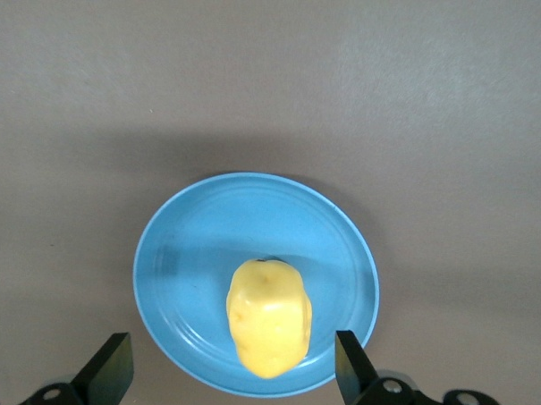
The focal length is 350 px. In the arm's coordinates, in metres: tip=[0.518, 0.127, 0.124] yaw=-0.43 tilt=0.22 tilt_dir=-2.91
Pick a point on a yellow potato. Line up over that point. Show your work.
Yellow potato: pixel (269, 310)
Going straight down, the gripper lands at: (268, 251)
Error right in the image ≈ 0.007 m
Error up in the image ≈ -0.028 m
Image right, in the arm's axes = (cos(yaw), sin(yaw)) = (cos(-0.43), sin(-0.43)) = (0.909, -0.417)
Image up, in the arm's axes = (-sin(yaw), cos(yaw)) = (0.417, 0.909)
Move = error right · image right + error up · image up = 0.007 · (0.909, -0.417) + (-0.028) · (0.417, 0.909) = (-0.005, -0.028) m
Target = tip + move = (0.518, 0.127) + (-0.005, -0.028) = (0.513, 0.099) m
Length of the move = √((-0.005)² + (-0.028)²) = 0.028 m
Lined up before moving (within 0.02 m)? 0.028 ≥ 0.02, so no
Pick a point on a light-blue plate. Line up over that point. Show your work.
Light-blue plate: pixel (233, 218)
Going straight down, the gripper lands at: (268, 251)
Error right in the image ≈ -0.028 m
Error up in the image ≈ 0.027 m
Image right, in the arm's axes = (cos(yaw), sin(yaw)) = (cos(-0.43), sin(-0.43)) = (0.909, -0.417)
Image up, in the arm's axes = (-sin(yaw), cos(yaw)) = (0.417, 0.909)
Move = error right · image right + error up · image up = -0.028 · (0.909, -0.417) + 0.027 · (0.417, 0.909) = (-0.014, 0.036) m
Target = tip + move = (0.518, 0.127) + (-0.014, 0.036) = (0.504, 0.163) m
Length of the move = √((-0.014)² + 0.036²) = 0.039 m
Lined up before moving (within 0.02 m)? 0.039 ≥ 0.02, so no
